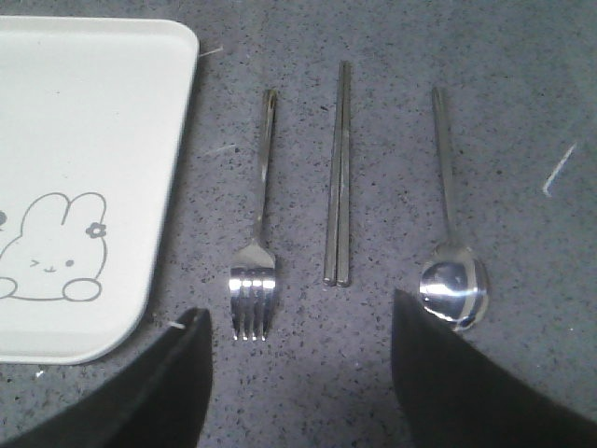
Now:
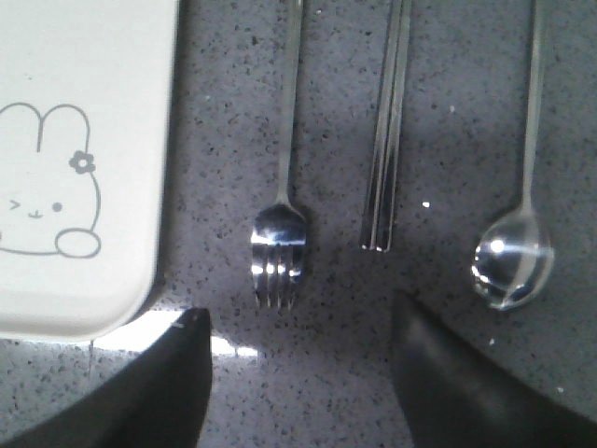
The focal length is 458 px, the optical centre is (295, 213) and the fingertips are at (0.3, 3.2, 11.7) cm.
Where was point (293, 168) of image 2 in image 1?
[266, 228]
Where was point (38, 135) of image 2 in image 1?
[64, 214]
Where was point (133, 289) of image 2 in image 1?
[125, 322]
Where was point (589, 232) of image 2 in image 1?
[517, 265]
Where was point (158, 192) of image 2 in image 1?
[154, 248]
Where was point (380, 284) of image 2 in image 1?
[344, 313]
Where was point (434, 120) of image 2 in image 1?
[374, 193]
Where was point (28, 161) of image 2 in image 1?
[52, 232]
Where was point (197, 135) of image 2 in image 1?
[190, 210]
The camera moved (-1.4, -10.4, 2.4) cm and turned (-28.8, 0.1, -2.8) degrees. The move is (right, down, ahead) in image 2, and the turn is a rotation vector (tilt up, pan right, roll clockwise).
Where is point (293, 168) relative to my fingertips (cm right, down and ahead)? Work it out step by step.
Same point in image 1: (266, 228)
Lens distortion: small
Corrected for the turn = (266, 228) rotated by (28.8, -0.1, 2.8) degrees = (267, -21)
Parallax in y = -21 - 168 = -189 px
Pixels from centre = -21 - 213 = -234 px
Depth = (focal length * move down - pixels from centre * move ahead) / parallax = (458 * (-10.4) - (-234) * 2.4) / (-189) = (-4763.2 - (-561.6)) / (-189) = -4201.6 / (-189) = 22.2 cm
Right of the camera = (x - centre x) * depth / focal length = (293 - 295) * 22.2 / 458 = -0.1 cm
Down from the camera = (y - centre y) * depth / focal length = (168 - 213) * 22.2 / 458 = -2.2 cm
Offset = (right, down, depth) - fingertips = (-0.1, -2.2, 22.2) - (0.3, 3.2, 11.7) = (-0.4, -5.4, 10.5) cm
Between the fingers? no
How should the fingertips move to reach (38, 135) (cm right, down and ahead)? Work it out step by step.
Same point in image 1: (64, 214)
Lens distortion: small
Corrected for the turn = (64, 214) rotated by (28.8, -0.1, 2.8) degrees = (35, -52)
Parallax in y = -52 - 135 = -187 px
Pixels from centre = -52 - 213 = -265 px
Depth = (focal length * move down - pixels from centre * move ahead) / parallax = (458 * (-10.4) - (-265) * 2.4) / (-187) = (-4763.2 - (-636)) / (-187) = -4127.2 / (-187) = 22.1 cm
Right of the camera ~ -12.3 cm
Down from the camera ~ -3.7 cm
Offset = (right, down, depth) - fingertips = (-12.3, -3.7, 22.1) - (0.3, 3.2, 11.7) = (-12.6, -6.9, 10.4) cm
Between the fingers? no
